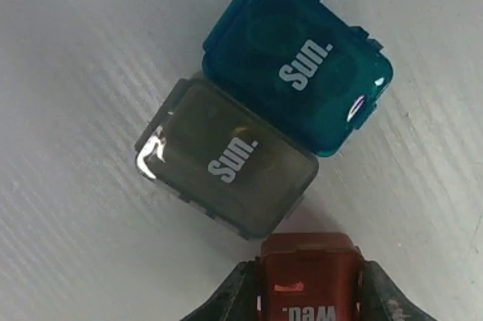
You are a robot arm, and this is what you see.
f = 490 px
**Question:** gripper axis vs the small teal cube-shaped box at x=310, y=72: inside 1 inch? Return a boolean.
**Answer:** false

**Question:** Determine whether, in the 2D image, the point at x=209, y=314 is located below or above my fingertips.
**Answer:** below

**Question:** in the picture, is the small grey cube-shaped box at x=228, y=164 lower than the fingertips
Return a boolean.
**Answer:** false

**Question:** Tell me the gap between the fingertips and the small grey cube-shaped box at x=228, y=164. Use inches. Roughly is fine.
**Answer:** 2 inches

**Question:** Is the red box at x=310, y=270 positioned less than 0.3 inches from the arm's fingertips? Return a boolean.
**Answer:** false

